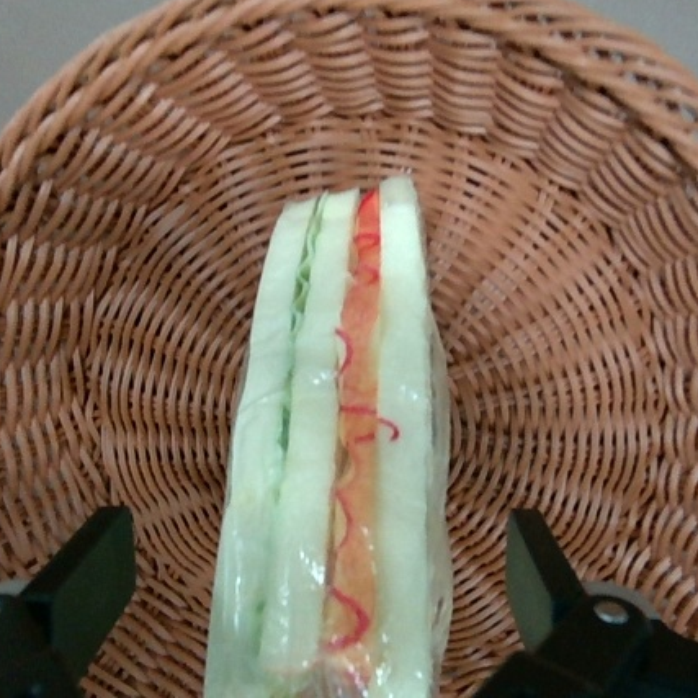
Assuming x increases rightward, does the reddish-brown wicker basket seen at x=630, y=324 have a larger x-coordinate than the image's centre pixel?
yes
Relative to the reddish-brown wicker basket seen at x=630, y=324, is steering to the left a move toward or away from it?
away from
